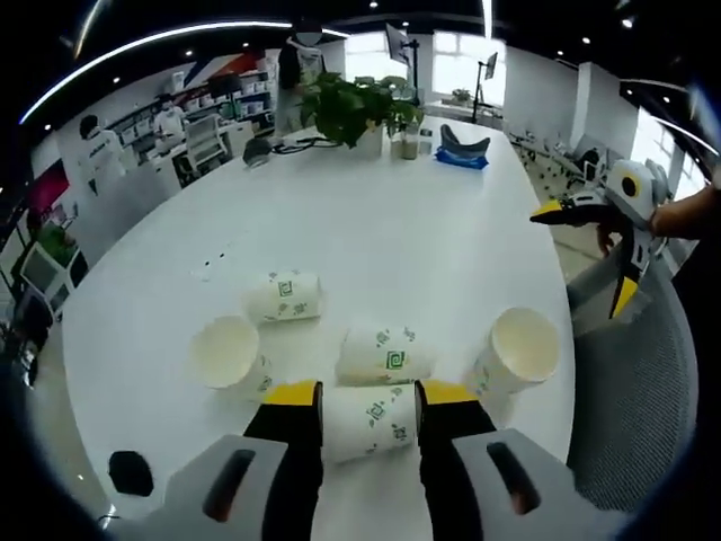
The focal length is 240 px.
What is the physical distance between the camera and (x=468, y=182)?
0.584 m

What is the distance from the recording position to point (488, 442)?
0.053 m

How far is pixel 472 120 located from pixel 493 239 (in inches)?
114.25

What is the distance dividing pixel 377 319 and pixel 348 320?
36 mm

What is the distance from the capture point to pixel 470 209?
18.69 inches

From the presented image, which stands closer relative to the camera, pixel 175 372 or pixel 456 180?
pixel 175 372

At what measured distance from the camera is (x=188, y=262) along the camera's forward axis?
37.5 cm

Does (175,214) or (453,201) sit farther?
(175,214)

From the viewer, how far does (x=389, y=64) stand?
3789 millimetres

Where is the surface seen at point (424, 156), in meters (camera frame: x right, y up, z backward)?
(0.199, 0.387, -0.735)

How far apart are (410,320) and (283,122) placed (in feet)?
5.018

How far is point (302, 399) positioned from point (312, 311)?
185mm

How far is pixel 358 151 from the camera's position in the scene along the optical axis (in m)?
0.713

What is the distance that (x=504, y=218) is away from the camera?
455 mm

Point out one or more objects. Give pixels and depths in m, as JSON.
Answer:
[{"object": "toppled cup", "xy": [362, 419], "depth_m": 0.147}, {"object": "upright cup", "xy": [521, 353], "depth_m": 0.153}, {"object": "table", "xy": [383, 242], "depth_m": 0.394}]

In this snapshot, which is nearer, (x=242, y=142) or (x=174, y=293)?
(x=174, y=293)

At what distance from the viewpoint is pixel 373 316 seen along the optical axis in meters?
0.291

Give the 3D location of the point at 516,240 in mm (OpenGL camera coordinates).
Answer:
(293, 56, -396)
